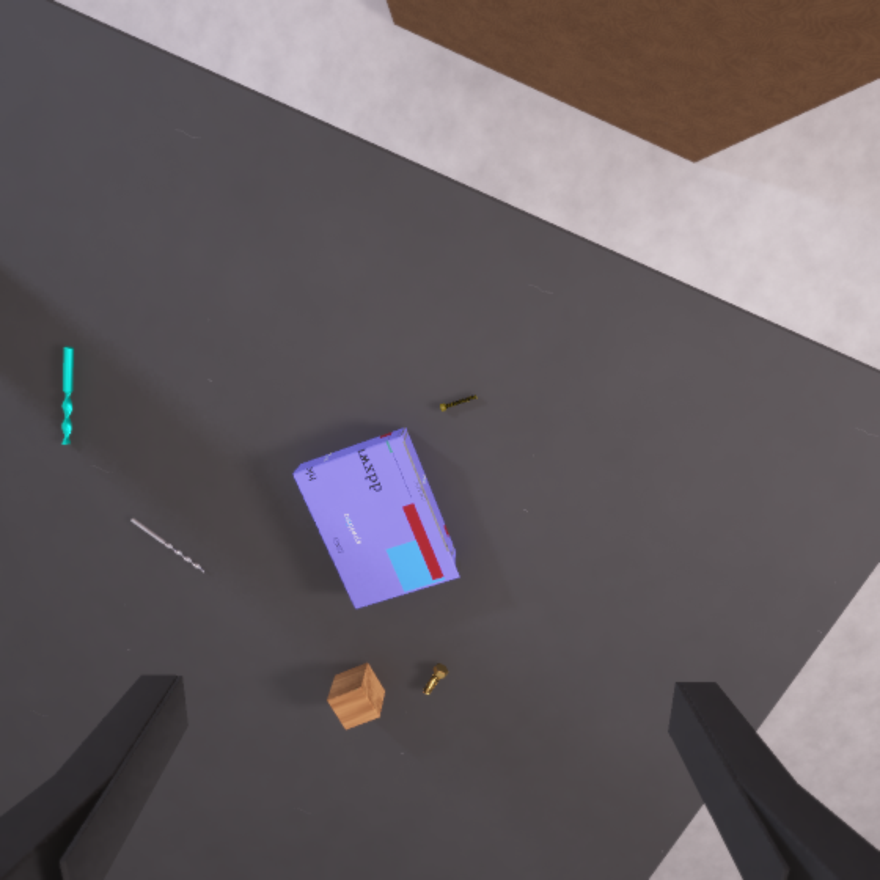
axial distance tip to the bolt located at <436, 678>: 25.9 cm
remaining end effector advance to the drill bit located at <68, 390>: 27.3 cm
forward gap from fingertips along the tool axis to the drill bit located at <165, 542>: 27.4 cm
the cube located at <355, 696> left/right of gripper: Left
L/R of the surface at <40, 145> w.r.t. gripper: Left
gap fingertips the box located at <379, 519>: 25.9 cm
